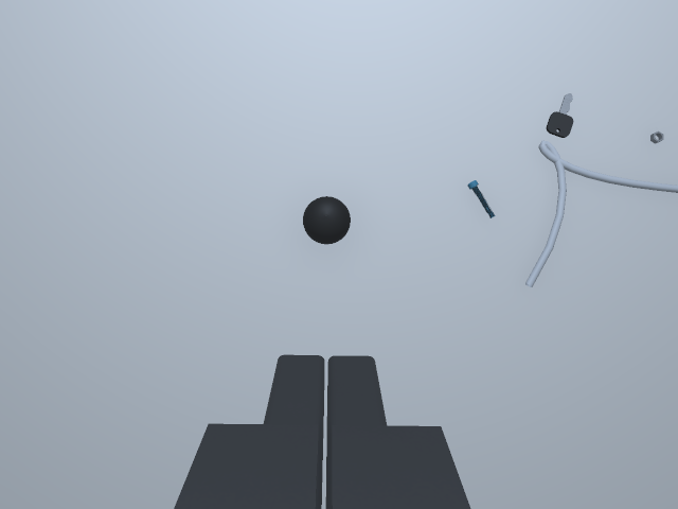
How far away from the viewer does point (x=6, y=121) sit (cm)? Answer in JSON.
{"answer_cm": 46.4}

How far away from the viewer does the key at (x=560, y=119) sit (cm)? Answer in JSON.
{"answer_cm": 46.5}

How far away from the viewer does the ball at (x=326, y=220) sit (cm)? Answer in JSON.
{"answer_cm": 41.0}

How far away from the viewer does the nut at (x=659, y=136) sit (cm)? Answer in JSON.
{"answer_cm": 46.4}

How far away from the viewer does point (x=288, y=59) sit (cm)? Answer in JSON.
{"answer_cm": 47.5}

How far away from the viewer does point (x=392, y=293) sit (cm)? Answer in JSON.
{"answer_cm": 44.4}

